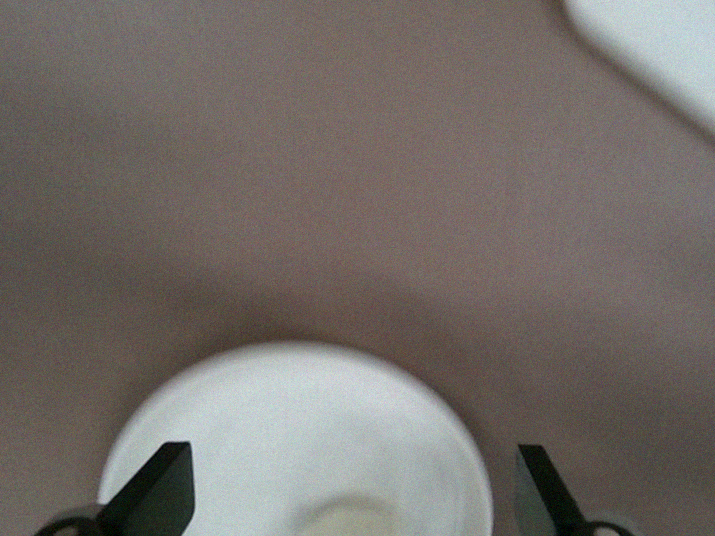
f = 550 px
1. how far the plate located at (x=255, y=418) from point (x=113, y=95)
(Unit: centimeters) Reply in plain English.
About 16.7 centimetres.
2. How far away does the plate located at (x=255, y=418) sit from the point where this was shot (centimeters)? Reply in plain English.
Around 27.6 centimetres.
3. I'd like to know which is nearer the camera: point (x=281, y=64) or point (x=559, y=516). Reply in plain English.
The nearer one is point (x=559, y=516).
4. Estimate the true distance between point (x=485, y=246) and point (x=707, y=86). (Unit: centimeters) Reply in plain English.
Close to 12.8 centimetres.
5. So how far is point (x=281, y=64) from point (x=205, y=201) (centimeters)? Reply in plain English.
Looks like 7.3 centimetres.
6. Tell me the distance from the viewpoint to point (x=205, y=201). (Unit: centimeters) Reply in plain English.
The camera is 26.5 centimetres from point (x=205, y=201).
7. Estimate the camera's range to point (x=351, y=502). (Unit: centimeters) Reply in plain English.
Depth: 28.6 centimetres.
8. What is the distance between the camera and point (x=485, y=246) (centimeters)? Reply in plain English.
26.9 centimetres or so.
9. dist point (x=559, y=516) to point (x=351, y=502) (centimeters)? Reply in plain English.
roughly 19.3 centimetres
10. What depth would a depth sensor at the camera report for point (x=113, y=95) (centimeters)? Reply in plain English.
25.6 centimetres from the camera.
